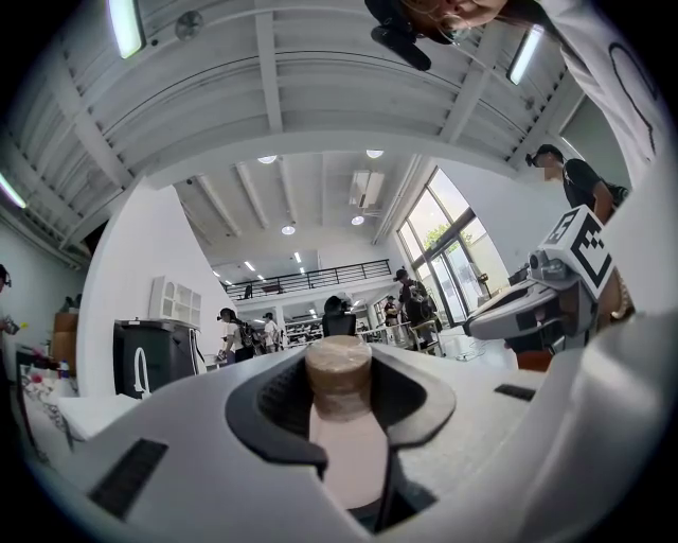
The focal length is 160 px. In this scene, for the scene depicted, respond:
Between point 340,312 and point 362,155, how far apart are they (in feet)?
18.488

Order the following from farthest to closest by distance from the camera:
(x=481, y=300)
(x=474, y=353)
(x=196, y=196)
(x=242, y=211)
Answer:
1. (x=242, y=211)
2. (x=196, y=196)
3. (x=481, y=300)
4. (x=474, y=353)

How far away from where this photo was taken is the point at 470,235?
3.584m

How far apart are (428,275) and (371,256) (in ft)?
9.390

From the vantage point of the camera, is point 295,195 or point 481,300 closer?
point 481,300

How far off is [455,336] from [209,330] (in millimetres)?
5563

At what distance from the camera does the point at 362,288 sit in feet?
22.403

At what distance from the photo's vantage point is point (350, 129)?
119.9 cm

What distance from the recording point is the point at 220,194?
4.957 meters

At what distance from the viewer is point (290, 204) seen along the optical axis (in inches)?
241.41

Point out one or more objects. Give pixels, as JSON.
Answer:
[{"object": "bottle", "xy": [344, 447]}]

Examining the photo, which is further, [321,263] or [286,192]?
[321,263]

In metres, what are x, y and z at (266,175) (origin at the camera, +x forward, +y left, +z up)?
(5.033, 2.490, 3.416)

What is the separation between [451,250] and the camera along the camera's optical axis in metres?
4.402

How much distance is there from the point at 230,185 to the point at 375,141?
5.732 m

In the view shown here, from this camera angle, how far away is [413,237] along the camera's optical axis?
6.084 meters

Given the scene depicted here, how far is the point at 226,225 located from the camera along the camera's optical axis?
19.880 feet

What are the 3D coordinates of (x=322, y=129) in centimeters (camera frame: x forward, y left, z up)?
(115.9, 11.6, 125.3)
